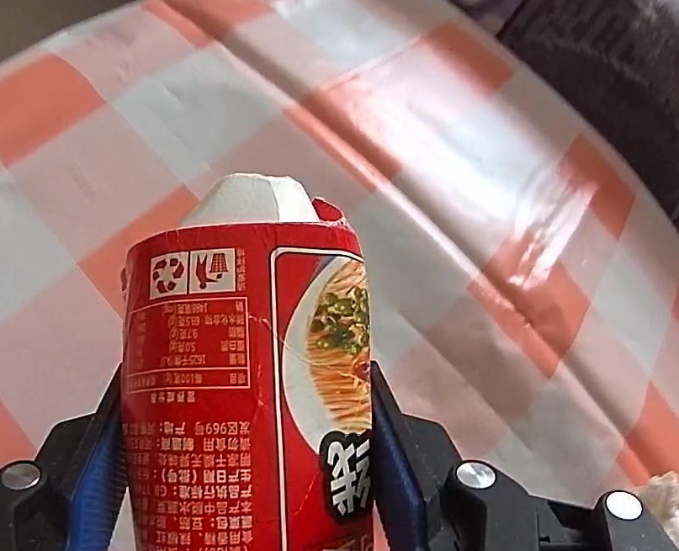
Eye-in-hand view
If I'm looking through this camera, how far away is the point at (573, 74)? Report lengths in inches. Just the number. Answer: 12
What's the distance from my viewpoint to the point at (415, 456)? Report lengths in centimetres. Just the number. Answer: 9
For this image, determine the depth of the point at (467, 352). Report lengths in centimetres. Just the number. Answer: 21
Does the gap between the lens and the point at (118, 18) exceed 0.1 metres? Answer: yes
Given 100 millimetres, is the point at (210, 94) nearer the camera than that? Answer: no
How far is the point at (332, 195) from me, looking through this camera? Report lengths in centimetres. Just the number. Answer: 22
